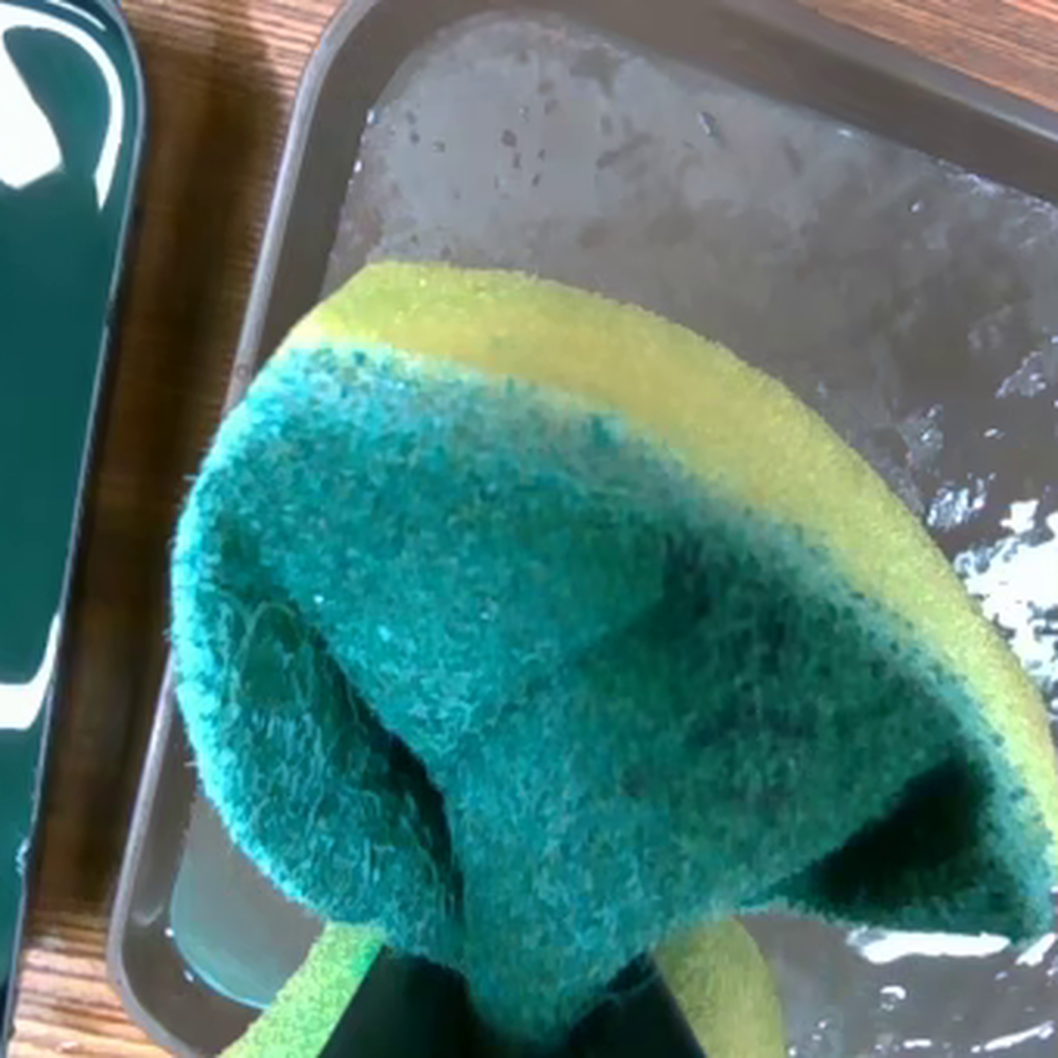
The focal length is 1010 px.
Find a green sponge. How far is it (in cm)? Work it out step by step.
Pixel: (605, 689)
Opposite edges: (224, 430), (970, 932)
Apparent size = √((970 - 224)² + (932 - 430)²) = 899 px
Physical size ≈ 6.5 cm
Depth = focal length × physical size / apparent size = 1010 × 6.5 / 899 = 7.3 cm
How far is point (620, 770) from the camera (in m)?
0.07
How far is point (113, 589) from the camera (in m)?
0.24
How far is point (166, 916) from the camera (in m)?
0.28
